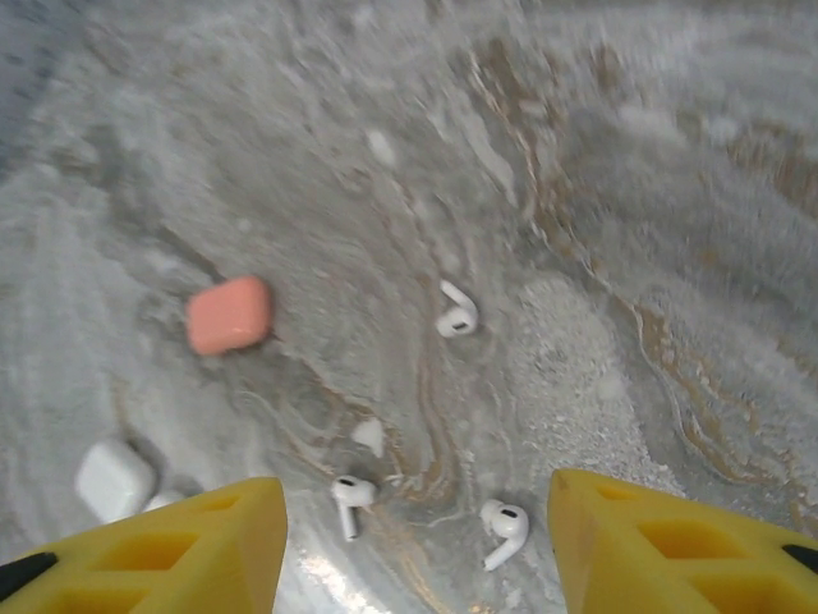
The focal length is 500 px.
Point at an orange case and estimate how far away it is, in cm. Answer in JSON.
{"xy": [229, 314], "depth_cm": 31.2}
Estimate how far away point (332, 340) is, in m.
0.300
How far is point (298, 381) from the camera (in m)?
0.303
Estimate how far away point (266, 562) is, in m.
0.083
